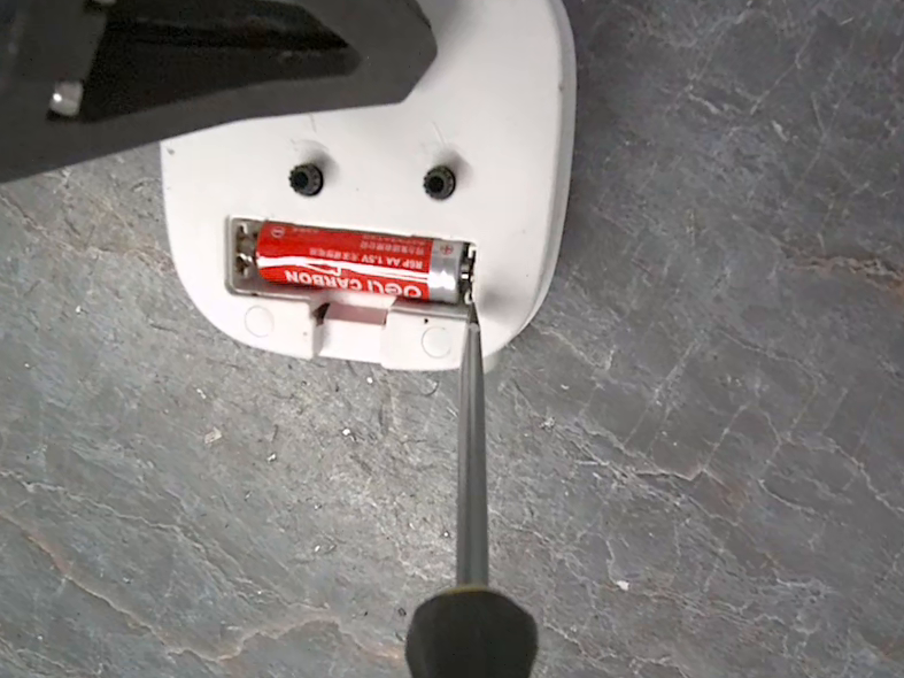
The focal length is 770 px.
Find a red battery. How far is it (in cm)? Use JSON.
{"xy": [315, 257], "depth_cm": 18.1}
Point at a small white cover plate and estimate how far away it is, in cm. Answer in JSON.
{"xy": [483, 118], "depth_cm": 16.5}
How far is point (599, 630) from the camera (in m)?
0.236
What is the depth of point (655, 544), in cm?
22.5
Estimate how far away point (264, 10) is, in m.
0.142
